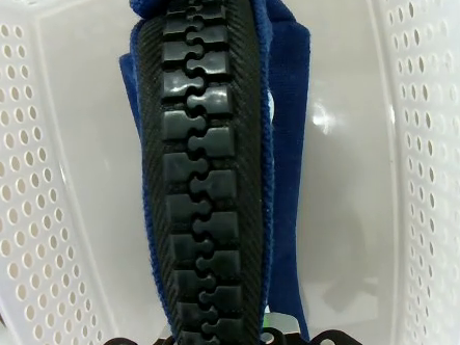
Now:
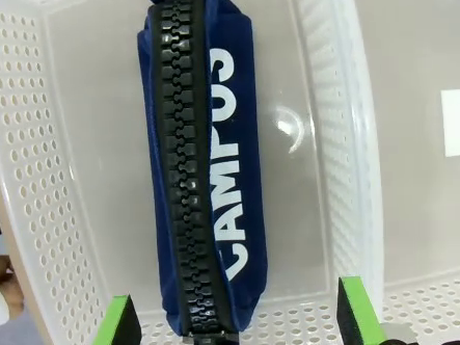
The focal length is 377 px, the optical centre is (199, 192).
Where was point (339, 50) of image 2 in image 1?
out of view
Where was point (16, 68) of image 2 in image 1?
out of view
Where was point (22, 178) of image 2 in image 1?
[13, 250]
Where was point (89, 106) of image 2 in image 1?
[100, 143]
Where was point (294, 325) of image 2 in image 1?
out of view
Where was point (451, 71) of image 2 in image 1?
out of view
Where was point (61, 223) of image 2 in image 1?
[70, 295]
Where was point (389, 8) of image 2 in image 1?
out of view
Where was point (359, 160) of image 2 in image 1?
out of view
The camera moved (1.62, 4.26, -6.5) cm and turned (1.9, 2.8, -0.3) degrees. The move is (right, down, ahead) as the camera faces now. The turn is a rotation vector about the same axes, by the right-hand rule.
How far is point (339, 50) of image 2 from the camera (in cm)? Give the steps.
Match in image 1: out of view, so can't triangulate
Depth by eye ≈ 17.9 cm
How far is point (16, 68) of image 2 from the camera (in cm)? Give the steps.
Match in image 1: out of view, so can't triangulate
Depth by eye ≈ 22.5 cm
